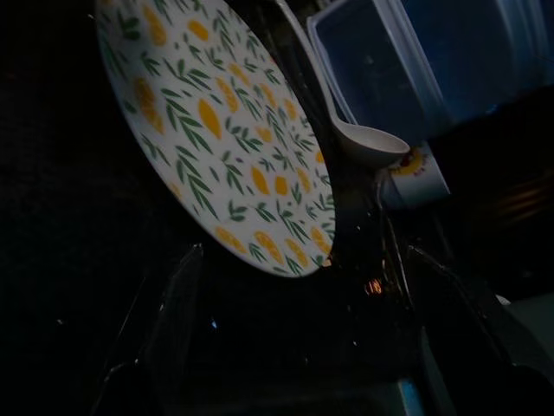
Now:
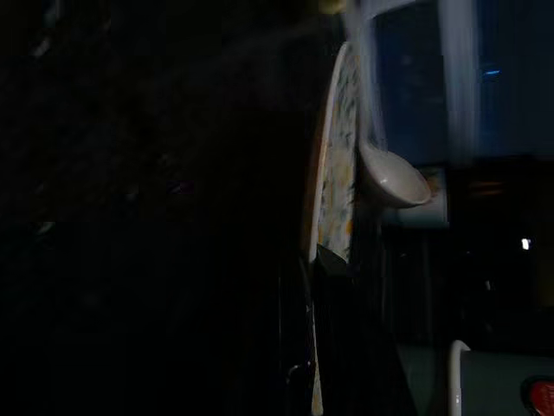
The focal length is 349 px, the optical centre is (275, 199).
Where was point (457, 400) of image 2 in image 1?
hidden
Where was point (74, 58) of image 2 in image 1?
out of view
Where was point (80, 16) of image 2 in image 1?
out of view
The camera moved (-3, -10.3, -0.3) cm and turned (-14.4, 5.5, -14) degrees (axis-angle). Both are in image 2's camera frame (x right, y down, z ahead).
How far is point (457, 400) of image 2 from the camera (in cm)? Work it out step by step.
Same point in image 1: hidden, so can't triangulate
Estimated depth ≈ 33.8 cm
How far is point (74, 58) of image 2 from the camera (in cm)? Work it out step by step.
Same point in image 1: out of view, so can't triangulate
Estimated depth ≈ 8.4 cm
